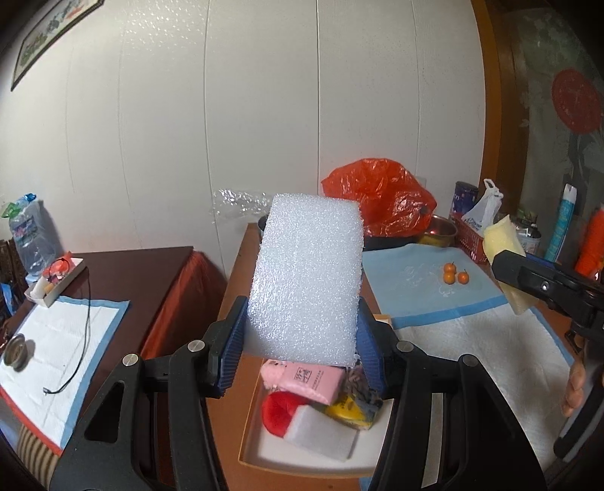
Quick check: width of the white foam block at (302, 306)? Report lengths in mm. Leave out the unit.
54
